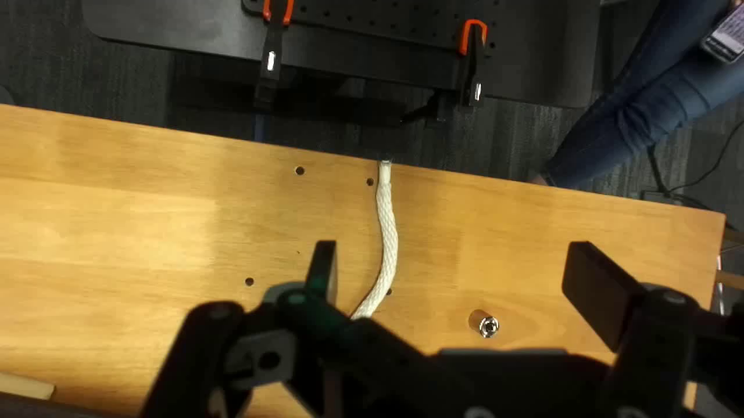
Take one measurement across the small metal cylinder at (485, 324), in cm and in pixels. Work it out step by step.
Actual span: about 3.6 cm
Edges: (471, 314), (496, 332)
Apparent span = sqrt((496 - 471)^2 + (332 - 314)^2) = 31 px
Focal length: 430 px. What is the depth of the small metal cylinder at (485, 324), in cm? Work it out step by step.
Distance from the camera = focal length * actual span / apparent span = 430 * 3.6 / 31 = 49.9 cm
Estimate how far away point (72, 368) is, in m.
0.426
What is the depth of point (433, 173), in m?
0.506
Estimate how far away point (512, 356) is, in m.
0.096
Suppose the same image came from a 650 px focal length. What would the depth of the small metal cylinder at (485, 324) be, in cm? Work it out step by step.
Distance from the camera = focal length * actual span / apparent span = 650 * 3.6 / 31 = 75.5 cm
